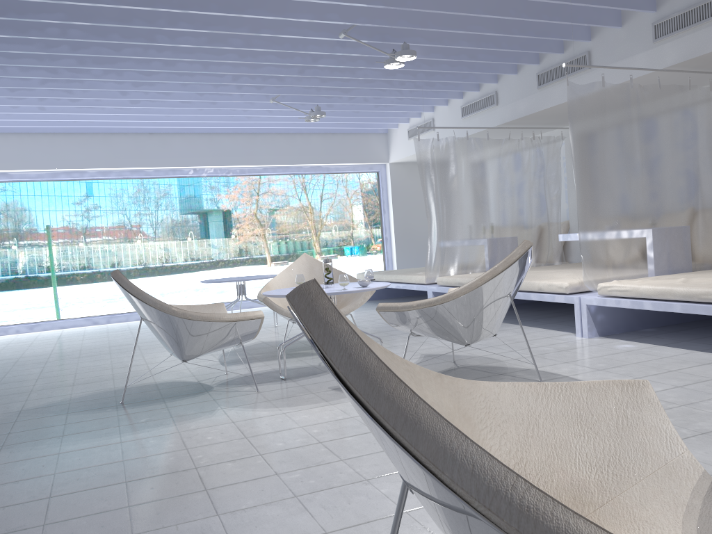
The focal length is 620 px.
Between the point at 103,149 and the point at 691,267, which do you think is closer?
the point at 691,267

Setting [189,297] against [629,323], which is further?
[189,297]

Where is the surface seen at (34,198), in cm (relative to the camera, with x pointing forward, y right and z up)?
(916, -478, 102)

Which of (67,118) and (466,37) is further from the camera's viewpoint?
(67,118)

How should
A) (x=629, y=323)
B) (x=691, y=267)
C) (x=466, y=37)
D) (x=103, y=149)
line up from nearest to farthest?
(x=629, y=323), (x=691, y=267), (x=466, y=37), (x=103, y=149)

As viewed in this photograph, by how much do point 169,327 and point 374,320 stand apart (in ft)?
10.6

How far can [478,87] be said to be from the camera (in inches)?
280

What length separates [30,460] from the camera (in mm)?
2575

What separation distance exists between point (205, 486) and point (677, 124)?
4.49 m

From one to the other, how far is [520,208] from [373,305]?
2205 mm

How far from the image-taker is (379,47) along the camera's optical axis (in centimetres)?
548

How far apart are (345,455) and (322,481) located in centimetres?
25

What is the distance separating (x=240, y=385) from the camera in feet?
12.2

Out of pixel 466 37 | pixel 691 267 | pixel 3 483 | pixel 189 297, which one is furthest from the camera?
pixel 189 297

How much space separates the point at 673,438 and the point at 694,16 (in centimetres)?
442

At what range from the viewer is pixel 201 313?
330 cm

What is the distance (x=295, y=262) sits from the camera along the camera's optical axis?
520cm

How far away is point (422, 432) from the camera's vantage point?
63 cm

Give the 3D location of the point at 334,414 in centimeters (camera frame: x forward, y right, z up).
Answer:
(294, -10, -70)

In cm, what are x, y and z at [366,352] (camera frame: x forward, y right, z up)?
(72, 1, -10)

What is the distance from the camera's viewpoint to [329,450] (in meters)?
2.42

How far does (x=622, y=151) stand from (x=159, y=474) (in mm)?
3973

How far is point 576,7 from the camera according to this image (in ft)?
16.4
